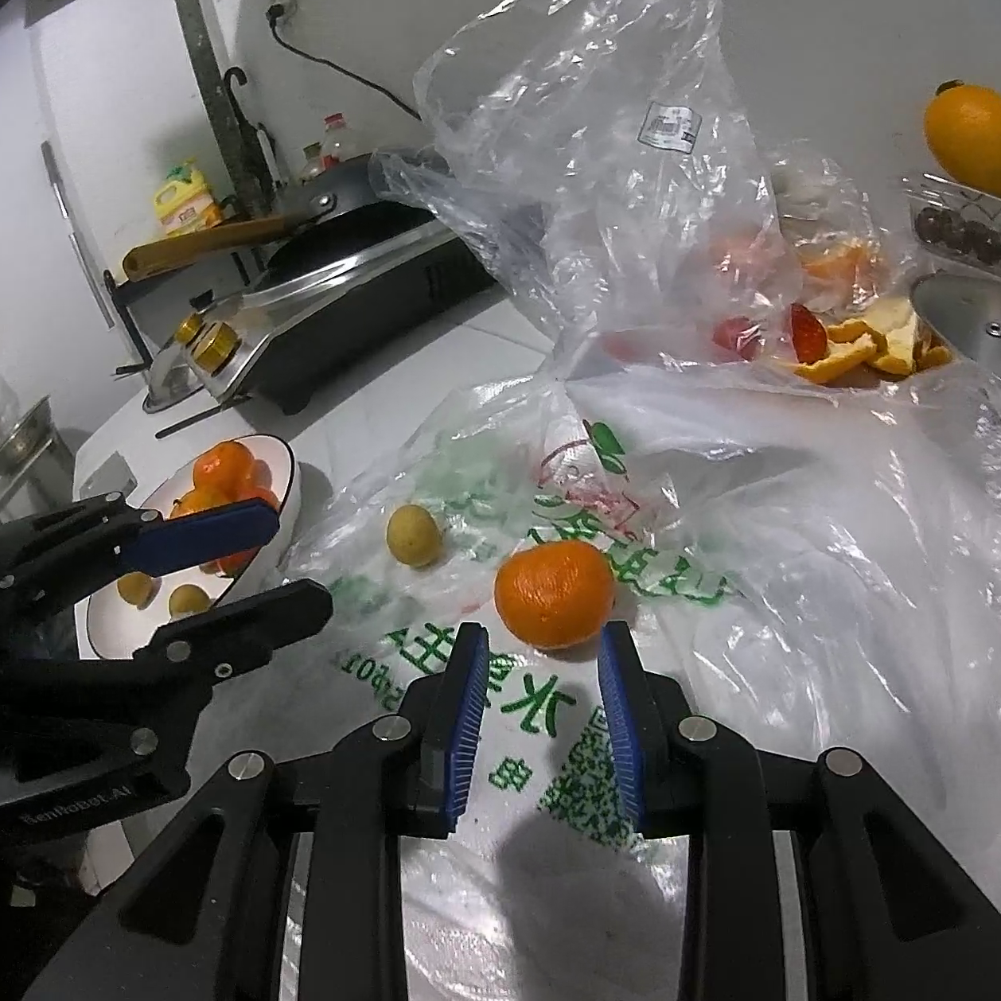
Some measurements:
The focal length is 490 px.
To drag the white plate at 131,631 toward the centre of the photo, which way should it be pulled, right or left?
A: left
B: right
B
For a person standing where the camera is and facing the same way, which hand, left or right, is farther from the white plate at 131,631?
A: right
B: left
A
